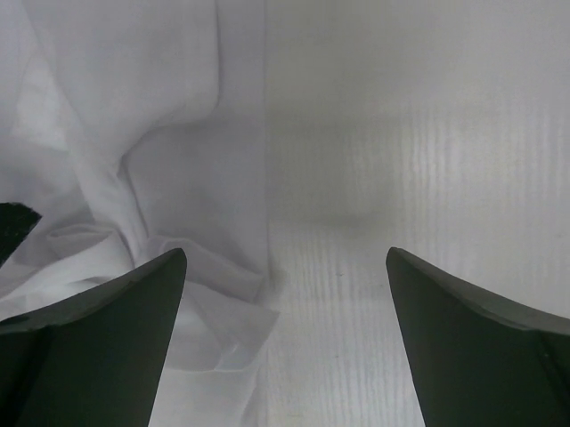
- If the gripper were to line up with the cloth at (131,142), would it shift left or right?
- left
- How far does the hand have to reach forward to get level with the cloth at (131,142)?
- around 7.1cm
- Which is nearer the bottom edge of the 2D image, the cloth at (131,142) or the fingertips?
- the fingertips
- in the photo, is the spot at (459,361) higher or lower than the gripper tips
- lower
